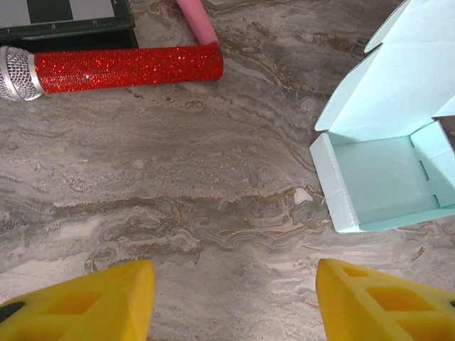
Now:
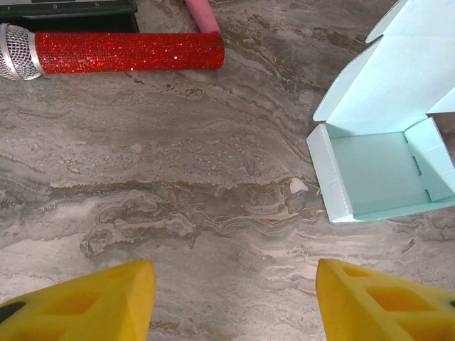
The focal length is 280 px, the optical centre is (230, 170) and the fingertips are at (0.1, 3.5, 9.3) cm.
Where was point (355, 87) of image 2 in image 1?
[357, 96]
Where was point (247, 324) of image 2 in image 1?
[254, 339]
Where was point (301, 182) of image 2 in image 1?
[305, 192]
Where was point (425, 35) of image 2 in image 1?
[425, 40]
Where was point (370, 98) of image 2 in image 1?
[372, 105]
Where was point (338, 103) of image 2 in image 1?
[340, 111]
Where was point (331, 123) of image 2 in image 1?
[334, 132]
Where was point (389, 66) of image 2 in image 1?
[391, 73]
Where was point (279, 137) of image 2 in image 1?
[282, 147]
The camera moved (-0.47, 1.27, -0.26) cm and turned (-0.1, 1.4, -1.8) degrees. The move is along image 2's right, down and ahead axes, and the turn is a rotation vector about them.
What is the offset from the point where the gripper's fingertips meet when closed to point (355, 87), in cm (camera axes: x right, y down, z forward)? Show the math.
Match in image 1: (357, 96)
Lens distortion: small
With the camera's turn undone = (357, 96) rotated by (0.1, -1.4, 1.8) degrees = (351, 100)
Parallax in y = 100 - 87 = 13 px
Pixels from centre = 100 - 170 = -70 px
Depth = (focal length * move down - pixels from centre * move ahead) / parallax = (280 * 1.27 - (-70) * (-0.26)) / 13 = (355.6 - 18.2) / 13 = 337.4 / 13 = 26.0 cm
Right of the camera = (x - centre x) * depth / focal length = (355 - 230) * 26.0 / 280 = 11.6 cm
Down from the camera = (y - centre y) * depth / focal length = (87 - 170) * 26.0 / 280 = -7.7 cm
Offset = (right, down, depth) - fingertips = (11.6, -7.7, 26.0) - (0.1, 3.5, 9.3) = (11.5, -11.2, 16.7) cm
Would closing now pinch that exact spot? no
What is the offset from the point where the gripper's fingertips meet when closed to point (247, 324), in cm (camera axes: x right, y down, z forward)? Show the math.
Match in image 1: (254, 339)
Lens distortion: small
With the camera's turn undone = (254, 339) rotated by (0.1, -1.4, 1.8) degrees = (242, 339)
Parallax in y = 339 - 324 = 15 px
Pixels from centre = 339 - 170 = 169 px
Depth = (focal length * move down - pixels from centre * move ahead) / parallax = (280 * 1.27 - 169 * (-0.26)) / 15 = (355.6 - (-43.94)) / 15 = 399.54 / 15 = 26.6 cm
Right of the camera ~ 1.5 cm
Down from the camera ~ 14.7 cm
Offset = (right, down, depth) - fingertips = (1.5, 14.7, 26.6) - (0.1, 3.5, 9.3) = (1.4, 11.2, 17.3) cm
Would closing now pinch that exact spot? no
